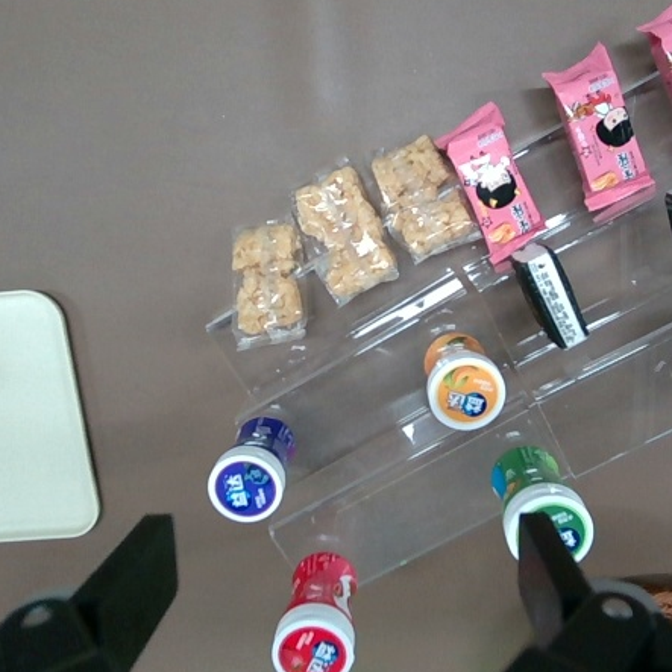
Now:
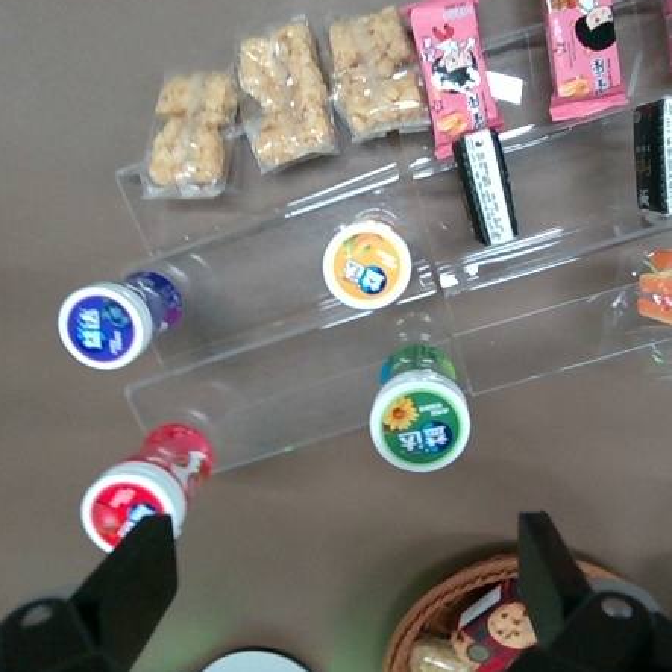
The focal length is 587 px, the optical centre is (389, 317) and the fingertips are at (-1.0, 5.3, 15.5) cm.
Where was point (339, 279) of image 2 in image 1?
[444, 409]
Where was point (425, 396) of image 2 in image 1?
[551, 509]
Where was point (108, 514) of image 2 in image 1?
[295, 656]
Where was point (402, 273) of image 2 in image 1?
[499, 394]
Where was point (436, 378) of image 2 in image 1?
[555, 490]
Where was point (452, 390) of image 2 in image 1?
[572, 498]
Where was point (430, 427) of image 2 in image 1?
[559, 533]
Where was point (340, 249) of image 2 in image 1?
[441, 384]
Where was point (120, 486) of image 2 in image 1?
[301, 631]
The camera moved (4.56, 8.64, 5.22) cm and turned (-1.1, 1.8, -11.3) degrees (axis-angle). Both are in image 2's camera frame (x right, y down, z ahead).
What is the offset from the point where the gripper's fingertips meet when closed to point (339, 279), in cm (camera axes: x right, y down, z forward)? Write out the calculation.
Match in image 1: (444, 409)
Lens distortion: small
With the camera's turn undone = (444, 409) rotated by (1.1, -1.8, 11.3) degrees = (408, 405)
Shift in y = 405 - 279 = 126 px
Pixels from centre = 405 - 317 = 88 px
Depth = (focal length · move down - pixels from centre · move ahead) / shift = (587 · 8.64 - 88 · 5.22) / 126 = (5071.68 - 459.36) / 126 = 4612.32 / 126 = 36.6 cm
Right of the camera = (x - centre x) · depth / focal length = (339 - 389) · 36.6 / 587 = -3.1 cm
Down from the camera = (y - centre y) · depth / focal length = (279 - 317) · 36.6 / 587 = -2.4 cm
Offset = (right, down, depth) - fingertips = (-3.1, -2.4, 36.6) - (-1.0, 5.3, 15.5) = (-2.1, -7.7, 21.1) cm
Is that point where the fingertips would close? no
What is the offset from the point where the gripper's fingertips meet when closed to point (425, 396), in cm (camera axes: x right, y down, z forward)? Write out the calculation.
Match in image 1: (551, 509)
Lens distortion: small
With the camera's turn undone = (551, 509) rotated by (1.1, -1.8, 11.3) degrees = (491, 521)
Shift in y = 521 - 396 = 125 px
Pixels from centre = 521 - 317 = 204 px
Depth = (focal length · move down - pixels from centre · move ahead) / shift = (587 · 8.64 - 204 · 5.22) / 125 = (5071.68 - 1064.88) / 125 = 4006.8 / 125 = 32.1 cm
Right of the camera = (x - centre x) · depth / focal length = (425 - 389) · 32.1 / 587 = 2.0 cm
Down from the camera = (y - centre y) · depth / focal length = (396 - 317) · 32.1 / 587 = 4.3 cm
Offset = (right, down, depth) - fingertips = (2.0, 4.3, 32.1) - (-1.0, 5.3, 15.5) = (3.0, -1.0, 16.6) cm
Is that point where the fingertips would close? no
